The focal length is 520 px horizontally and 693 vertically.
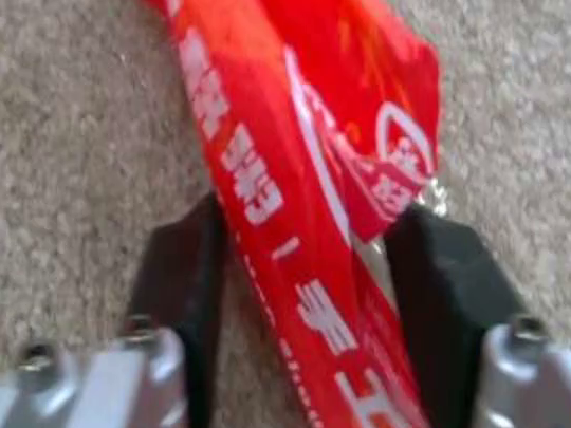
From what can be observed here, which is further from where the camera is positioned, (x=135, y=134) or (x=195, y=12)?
(x=135, y=134)

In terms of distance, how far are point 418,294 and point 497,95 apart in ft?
0.260

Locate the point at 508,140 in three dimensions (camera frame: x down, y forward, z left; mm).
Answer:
(-17, 159, -67)

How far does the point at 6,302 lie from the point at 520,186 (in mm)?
143

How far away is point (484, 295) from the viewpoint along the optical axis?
0.297 feet

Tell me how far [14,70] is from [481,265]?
11.7 centimetres

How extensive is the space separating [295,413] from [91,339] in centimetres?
5.2

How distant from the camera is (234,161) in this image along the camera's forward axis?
102 mm

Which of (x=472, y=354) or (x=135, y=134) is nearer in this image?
(x=472, y=354)

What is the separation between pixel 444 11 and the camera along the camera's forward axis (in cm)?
16.4

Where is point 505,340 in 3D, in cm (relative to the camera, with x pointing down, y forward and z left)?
(1.5, 8.2, -3.4)

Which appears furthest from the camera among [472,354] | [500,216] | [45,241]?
[500,216]

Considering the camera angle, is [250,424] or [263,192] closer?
[263,192]

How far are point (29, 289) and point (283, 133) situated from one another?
7.1 centimetres

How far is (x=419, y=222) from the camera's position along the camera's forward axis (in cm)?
10.7

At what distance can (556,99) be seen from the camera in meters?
0.166

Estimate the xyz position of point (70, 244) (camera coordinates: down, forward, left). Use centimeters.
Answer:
(0.6, 12.5, 5.4)

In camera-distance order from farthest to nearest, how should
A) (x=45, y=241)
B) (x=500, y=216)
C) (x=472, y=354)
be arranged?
(x=500, y=216)
(x=45, y=241)
(x=472, y=354)

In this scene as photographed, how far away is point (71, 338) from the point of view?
0.397ft

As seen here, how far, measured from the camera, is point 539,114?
16.3cm

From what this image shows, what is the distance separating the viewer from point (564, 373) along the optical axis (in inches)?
2.76

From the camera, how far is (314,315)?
0.337ft

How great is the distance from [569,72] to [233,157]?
124 mm
